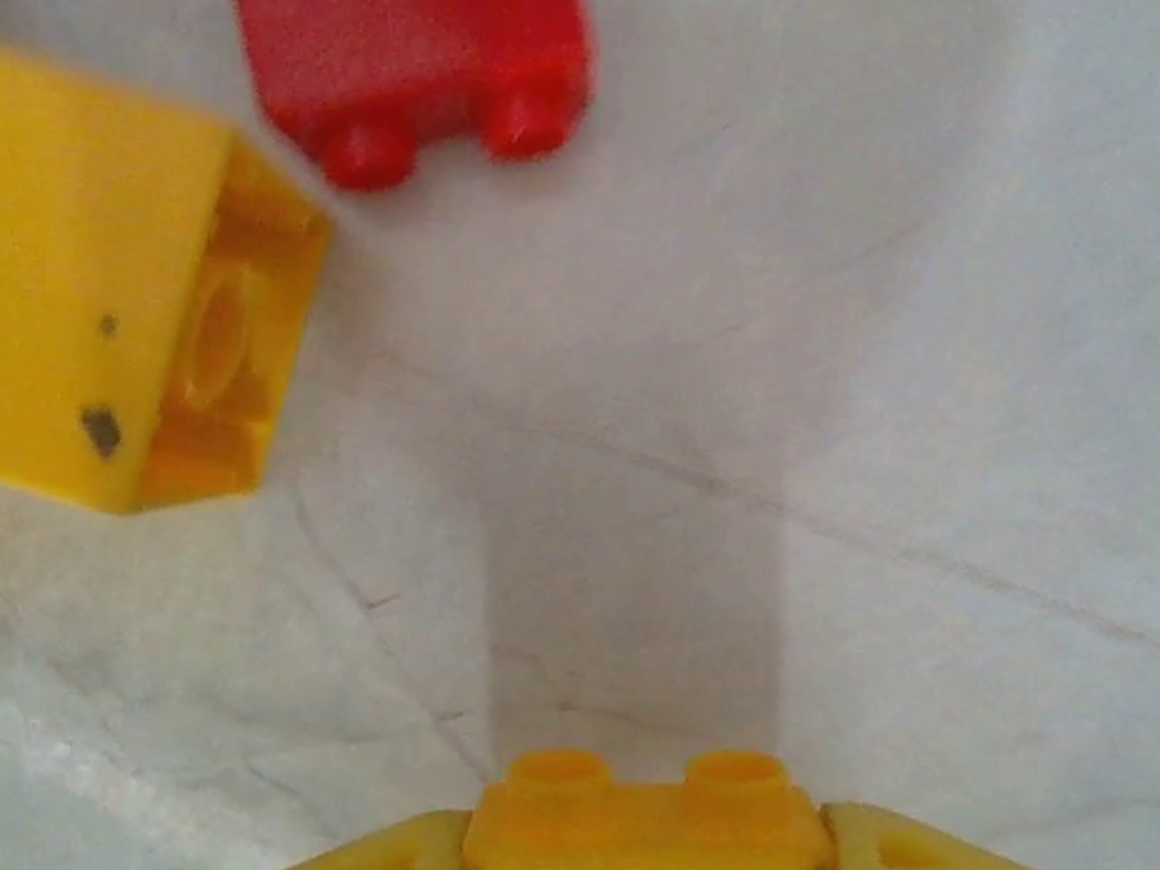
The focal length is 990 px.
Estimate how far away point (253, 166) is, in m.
0.08
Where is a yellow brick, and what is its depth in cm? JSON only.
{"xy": [56, 268], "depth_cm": 7.3}
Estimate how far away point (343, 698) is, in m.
0.11
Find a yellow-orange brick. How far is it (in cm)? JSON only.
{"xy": [643, 856], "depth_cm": 7.9}
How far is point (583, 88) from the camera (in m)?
0.10
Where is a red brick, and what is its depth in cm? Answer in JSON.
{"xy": [406, 6], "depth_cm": 8.9}
